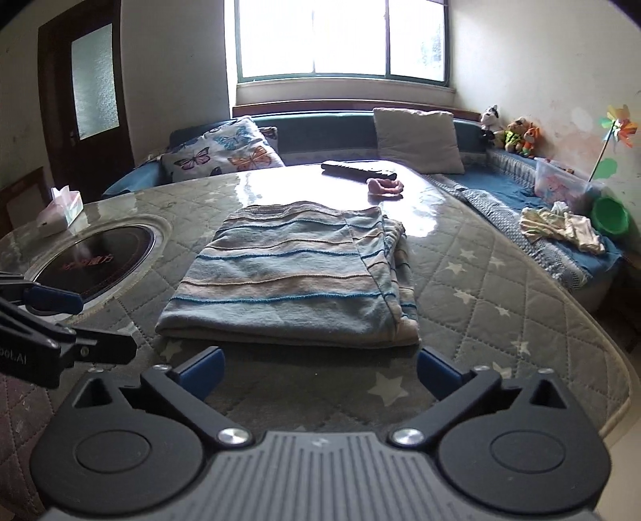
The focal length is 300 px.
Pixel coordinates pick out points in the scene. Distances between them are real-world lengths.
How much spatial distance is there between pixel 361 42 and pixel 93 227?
2.878m

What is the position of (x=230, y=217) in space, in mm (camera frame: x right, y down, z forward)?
(-116, -76, 362)

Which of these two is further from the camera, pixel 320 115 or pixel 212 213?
pixel 320 115

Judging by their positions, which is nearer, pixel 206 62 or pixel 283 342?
pixel 283 342

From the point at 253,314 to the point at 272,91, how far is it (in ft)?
8.602

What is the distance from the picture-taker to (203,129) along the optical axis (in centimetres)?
168.2

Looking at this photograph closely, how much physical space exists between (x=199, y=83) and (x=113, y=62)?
0.764m

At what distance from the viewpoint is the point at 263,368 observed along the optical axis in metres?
0.200

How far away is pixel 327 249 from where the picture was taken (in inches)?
11.18

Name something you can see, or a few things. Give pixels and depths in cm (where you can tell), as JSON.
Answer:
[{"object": "green bowl", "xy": [611, 216]}, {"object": "plain grey cushion", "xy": [416, 138], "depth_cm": 179.0}, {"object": "blue bench sofa", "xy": [332, 136], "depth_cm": 183.4}]

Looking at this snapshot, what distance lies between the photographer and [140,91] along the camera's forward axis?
151.7 cm

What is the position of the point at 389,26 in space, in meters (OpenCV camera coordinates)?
(0.665, -2.442, 2.071)

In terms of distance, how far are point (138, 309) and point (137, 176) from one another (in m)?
1.442

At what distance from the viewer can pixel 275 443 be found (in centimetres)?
5.3

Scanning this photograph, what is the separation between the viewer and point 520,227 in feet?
3.647

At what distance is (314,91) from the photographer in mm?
2273

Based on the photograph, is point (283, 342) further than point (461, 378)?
Yes

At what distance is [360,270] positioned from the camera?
249 millimetres
